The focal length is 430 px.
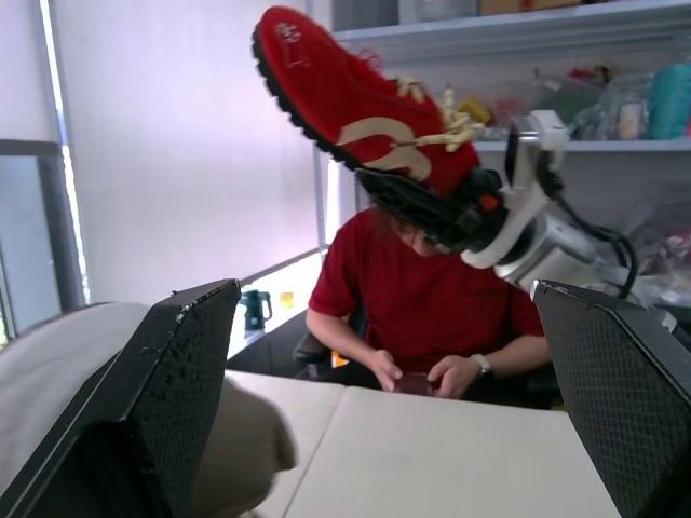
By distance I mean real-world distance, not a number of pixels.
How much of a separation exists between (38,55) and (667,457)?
111.3 cm

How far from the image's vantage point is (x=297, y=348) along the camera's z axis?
1.049 m

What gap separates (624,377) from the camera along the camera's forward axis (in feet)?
0.230

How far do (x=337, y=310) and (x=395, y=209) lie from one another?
2.649 ft

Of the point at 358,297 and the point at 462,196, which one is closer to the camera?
the point at 462,196

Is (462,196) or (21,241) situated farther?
(21,241)

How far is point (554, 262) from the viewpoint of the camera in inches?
11.98

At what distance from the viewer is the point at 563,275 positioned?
30.9 cm

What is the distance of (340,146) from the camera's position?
0.224m

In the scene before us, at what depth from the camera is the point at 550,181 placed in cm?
26.0

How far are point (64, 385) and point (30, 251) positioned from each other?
91.1 cm

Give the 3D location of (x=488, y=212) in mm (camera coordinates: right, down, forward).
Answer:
(94, -32, 278)

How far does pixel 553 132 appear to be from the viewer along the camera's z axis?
0.831 ft

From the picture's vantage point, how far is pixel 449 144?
23.9 centimetres

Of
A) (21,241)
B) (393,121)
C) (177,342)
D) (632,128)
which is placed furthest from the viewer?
(632,128)

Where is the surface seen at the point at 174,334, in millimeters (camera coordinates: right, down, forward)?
(-28, 12, 69)

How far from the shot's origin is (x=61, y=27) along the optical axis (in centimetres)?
87.1

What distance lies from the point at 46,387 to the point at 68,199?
37.11 inches

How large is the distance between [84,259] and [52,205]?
5.30 inches

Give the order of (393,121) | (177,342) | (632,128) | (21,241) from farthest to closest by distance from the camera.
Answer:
(632,128), (21,241), (393,121), (177,342)

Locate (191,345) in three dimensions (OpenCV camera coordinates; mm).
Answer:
(-27, 15, 74)

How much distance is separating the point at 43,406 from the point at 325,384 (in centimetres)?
61.8

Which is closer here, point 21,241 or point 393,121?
point 393,121
